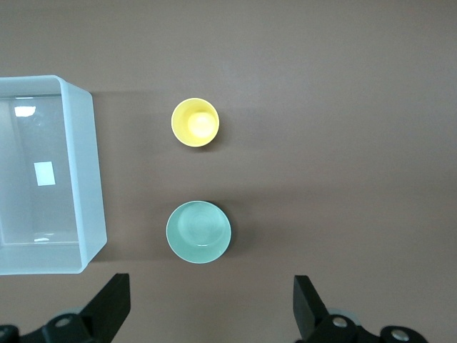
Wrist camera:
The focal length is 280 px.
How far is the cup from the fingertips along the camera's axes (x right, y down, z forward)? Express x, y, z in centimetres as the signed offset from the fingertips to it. (-5.6, -16.0, 35.6)
